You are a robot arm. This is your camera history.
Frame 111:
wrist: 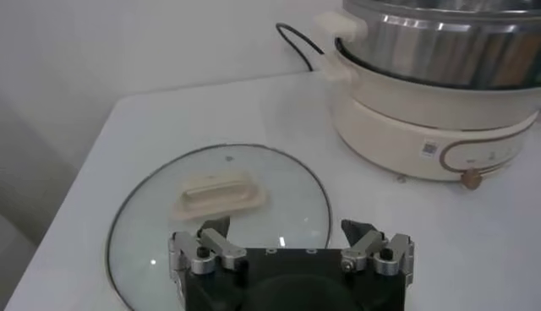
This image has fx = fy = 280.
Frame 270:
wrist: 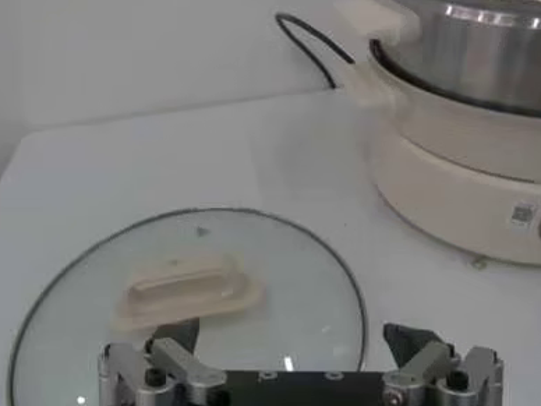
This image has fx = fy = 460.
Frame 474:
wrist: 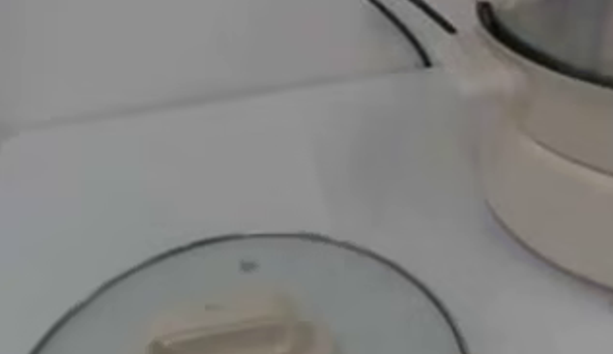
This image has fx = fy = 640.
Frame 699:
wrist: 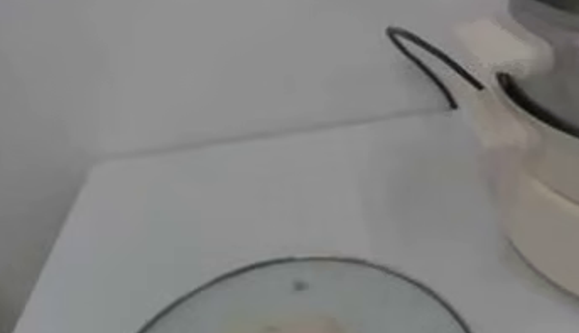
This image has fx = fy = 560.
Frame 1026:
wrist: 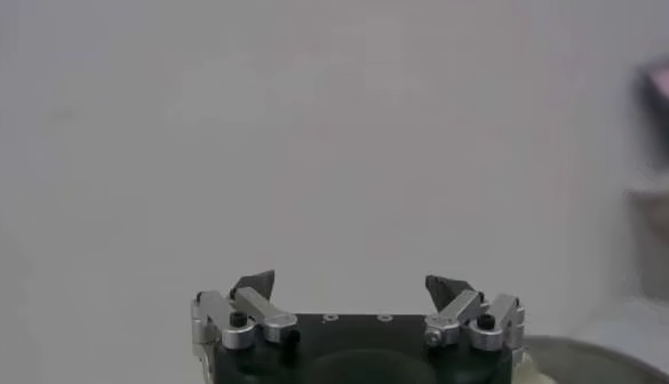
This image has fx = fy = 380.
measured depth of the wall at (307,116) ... 54 centimeters
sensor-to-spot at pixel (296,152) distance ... 53 centimeters
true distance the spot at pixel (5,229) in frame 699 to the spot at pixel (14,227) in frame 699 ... 1 centimeter
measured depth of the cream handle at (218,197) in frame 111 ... 34 centimeters
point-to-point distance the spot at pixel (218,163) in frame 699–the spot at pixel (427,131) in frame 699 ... 25 centimeters
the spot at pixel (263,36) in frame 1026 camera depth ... 52 centimeters
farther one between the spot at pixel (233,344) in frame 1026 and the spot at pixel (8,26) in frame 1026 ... The spot at pixel (8,26) in frame 1026
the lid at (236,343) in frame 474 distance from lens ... 35 centimeters
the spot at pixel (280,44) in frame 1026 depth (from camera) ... 53 centimeters
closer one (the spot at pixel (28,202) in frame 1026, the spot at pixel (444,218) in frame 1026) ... The spot at pixel (28,202) in frame 1026
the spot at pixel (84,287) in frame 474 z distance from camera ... 46 centimeters
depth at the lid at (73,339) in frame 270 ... 36 centimeters
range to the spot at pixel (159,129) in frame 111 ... 52 centimeters
